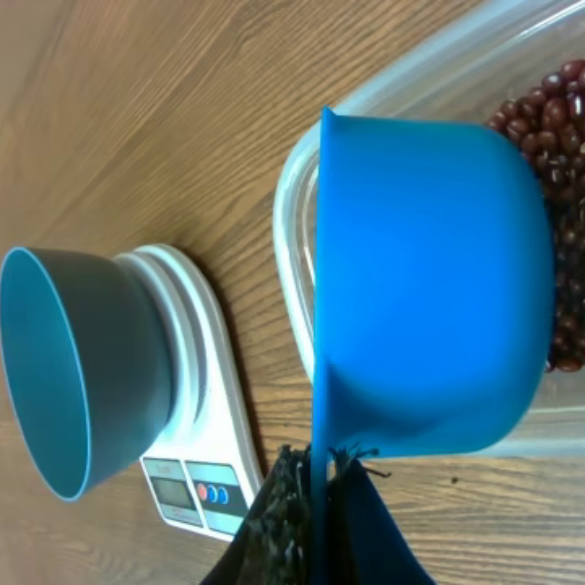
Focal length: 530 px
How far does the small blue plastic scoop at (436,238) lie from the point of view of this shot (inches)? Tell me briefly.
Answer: Approximately 3.8 inches.
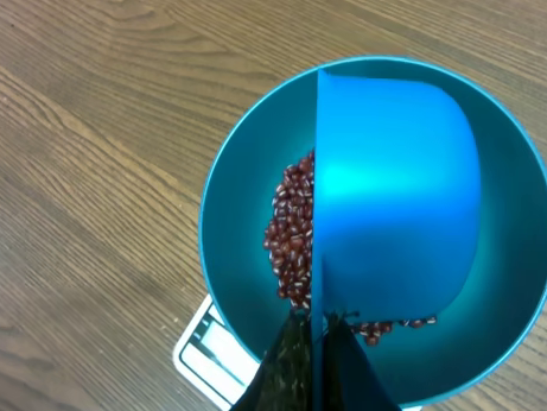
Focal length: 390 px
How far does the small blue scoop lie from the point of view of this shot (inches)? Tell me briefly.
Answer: Approximately 3.8 inches.
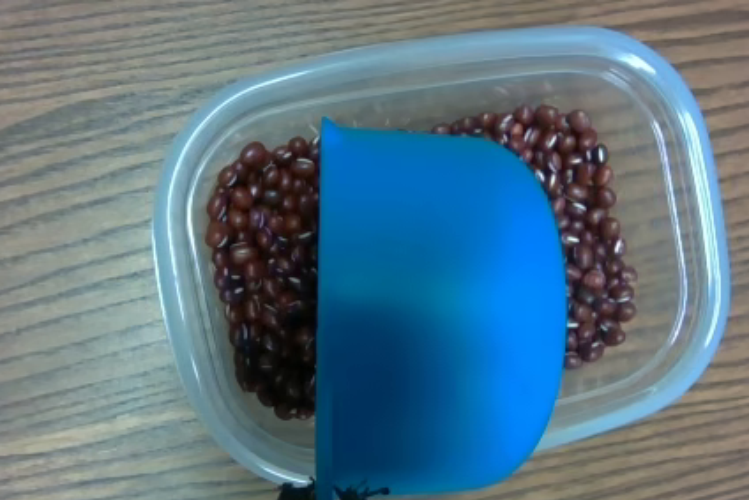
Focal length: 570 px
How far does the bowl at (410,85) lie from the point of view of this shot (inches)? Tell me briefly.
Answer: Approximately 6.1 inches.
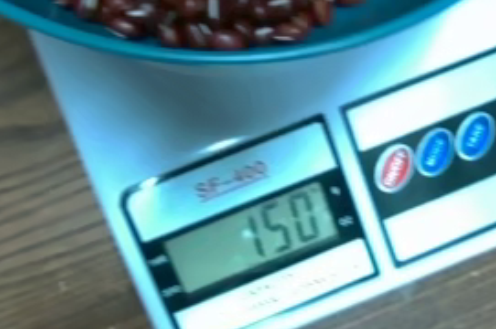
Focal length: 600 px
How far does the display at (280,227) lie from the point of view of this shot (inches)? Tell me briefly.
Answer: Approximately 7.5 inches.
